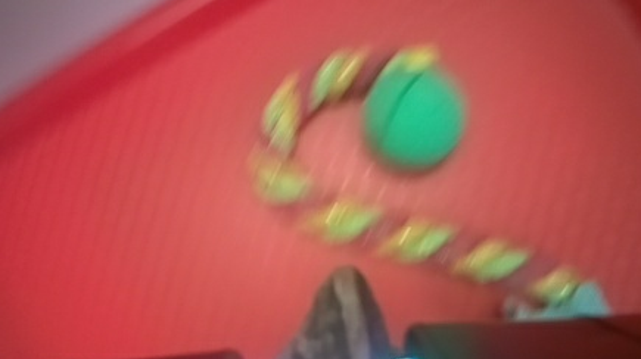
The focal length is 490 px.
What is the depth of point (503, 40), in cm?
22.0
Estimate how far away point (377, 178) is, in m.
0.221
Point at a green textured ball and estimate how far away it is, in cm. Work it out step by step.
Position in the image: (414, 109)
Opposite edges: (363, 119), (464, 119)
Size in the image = 464 - 363 = 101 px
Physical size ≈ 4.0 cm
Depth = focal length * physical size / size in the image = 490 * 4.0 / 101 = 19.4 cm
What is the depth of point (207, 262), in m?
0.225
